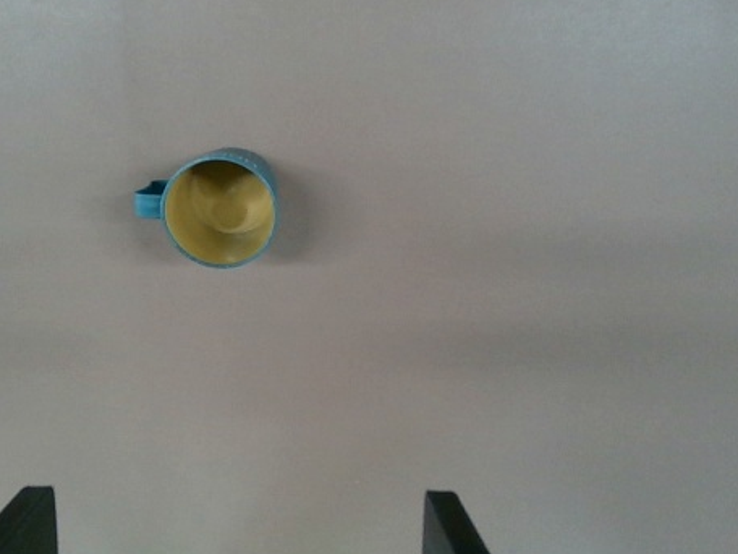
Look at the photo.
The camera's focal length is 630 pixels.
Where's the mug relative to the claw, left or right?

Left.

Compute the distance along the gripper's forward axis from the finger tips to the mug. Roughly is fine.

Around 388 millimeters.

